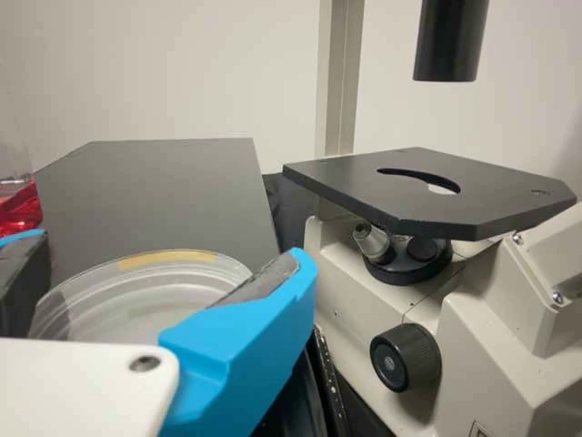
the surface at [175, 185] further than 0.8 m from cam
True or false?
False
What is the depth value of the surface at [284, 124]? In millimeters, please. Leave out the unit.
1041
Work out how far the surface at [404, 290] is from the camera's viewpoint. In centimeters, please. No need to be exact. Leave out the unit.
33
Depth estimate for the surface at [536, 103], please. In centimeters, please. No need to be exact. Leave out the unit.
48
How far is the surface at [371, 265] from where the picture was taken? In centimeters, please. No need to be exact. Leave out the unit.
35
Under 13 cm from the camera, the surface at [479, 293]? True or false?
False
